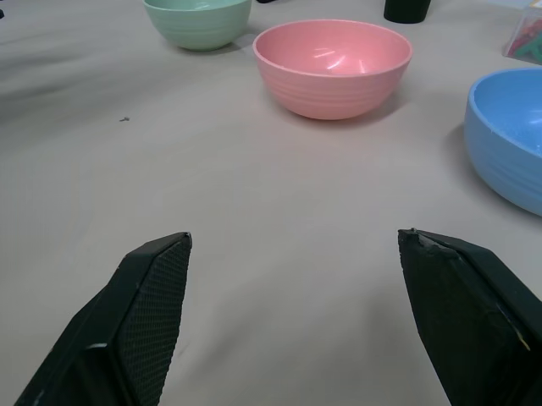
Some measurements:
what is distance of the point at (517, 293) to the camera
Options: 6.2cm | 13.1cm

6.2cm

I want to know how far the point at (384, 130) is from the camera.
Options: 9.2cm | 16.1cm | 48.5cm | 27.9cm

27.9cm

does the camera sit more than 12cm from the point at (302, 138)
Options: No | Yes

Yes

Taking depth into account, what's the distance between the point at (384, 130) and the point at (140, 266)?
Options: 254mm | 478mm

254mm

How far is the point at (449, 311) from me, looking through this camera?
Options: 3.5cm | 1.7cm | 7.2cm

7.2cm

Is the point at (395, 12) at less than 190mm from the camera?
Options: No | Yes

No

